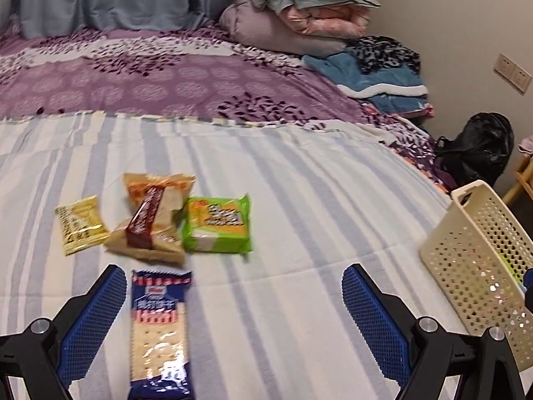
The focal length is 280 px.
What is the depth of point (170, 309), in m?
0.207
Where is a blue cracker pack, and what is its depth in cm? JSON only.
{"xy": [159, 337], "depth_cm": 18.9}
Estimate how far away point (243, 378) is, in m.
0.187
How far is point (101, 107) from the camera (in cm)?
57.9
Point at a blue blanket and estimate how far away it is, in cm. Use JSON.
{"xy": [383, 75], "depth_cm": 98.4}
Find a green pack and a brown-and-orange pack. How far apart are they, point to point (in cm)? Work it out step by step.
Green pack: pixel (217, 223), depth ~ 27.8 cm
Brown-and-orange pack: pixel (150, 215), depth ~ 25.3 cm
Difference across the image ~ 6.3 cm
Depth difference = 27.8 - 25.3 = 2.5 cm
Straight-line distance = sqrt(difference across the image**2 + depth difference**2) = sqrt(6.3**2 + 2.5**2) = 6.8 cm
